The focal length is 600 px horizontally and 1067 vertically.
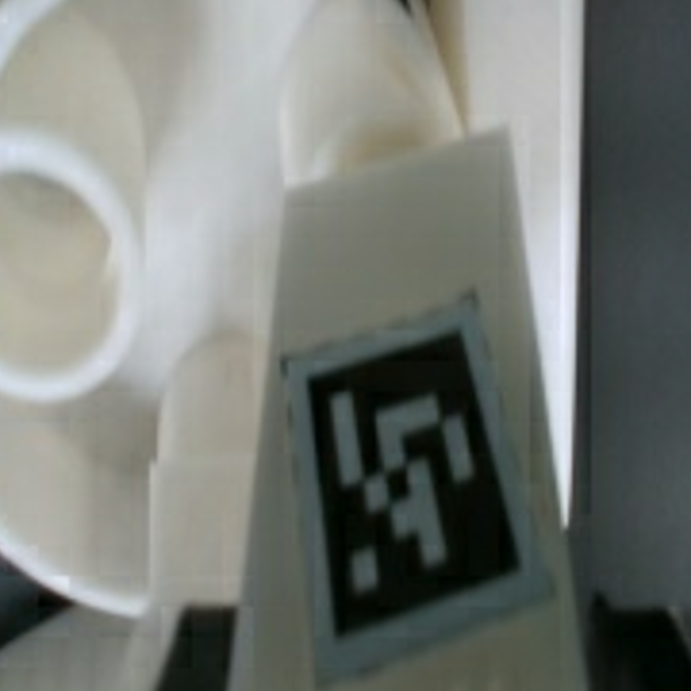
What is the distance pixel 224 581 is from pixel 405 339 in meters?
0.059

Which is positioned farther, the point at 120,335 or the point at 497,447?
the point at 120,335

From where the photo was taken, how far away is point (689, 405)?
217 millimetres

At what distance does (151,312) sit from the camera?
13.3cm

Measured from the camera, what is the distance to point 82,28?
99 millimetres

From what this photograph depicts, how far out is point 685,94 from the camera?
153mm

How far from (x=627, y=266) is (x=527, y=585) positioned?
0.138m

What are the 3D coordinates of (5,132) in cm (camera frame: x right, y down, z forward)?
(-4.6, -1.6, 8.6)

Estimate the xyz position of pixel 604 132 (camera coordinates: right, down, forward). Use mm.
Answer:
(67, -31, 153)

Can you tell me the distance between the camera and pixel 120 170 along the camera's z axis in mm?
97

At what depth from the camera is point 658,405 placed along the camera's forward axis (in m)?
0.212

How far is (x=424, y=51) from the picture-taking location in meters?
0.096

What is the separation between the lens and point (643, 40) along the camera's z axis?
5.62 inches

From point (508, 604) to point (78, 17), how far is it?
3.26 inches

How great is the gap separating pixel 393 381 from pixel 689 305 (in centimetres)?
16.1

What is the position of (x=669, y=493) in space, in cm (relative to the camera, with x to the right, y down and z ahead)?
(13.2, 3.4, 24.2)

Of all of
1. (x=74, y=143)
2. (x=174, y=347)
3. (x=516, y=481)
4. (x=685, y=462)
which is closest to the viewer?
(x=516, y=481)

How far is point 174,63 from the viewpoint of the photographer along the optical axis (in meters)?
0.110

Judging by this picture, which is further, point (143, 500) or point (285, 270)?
point (143, 500)

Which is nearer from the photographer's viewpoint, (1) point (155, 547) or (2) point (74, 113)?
(2) point (74, 113)

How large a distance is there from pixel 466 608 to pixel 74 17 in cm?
8.0

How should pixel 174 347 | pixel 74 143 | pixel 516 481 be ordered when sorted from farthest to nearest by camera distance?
1. pixel 174 347
2. pixel 74 143
3. pixel 516 481

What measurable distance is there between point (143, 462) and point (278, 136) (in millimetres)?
60
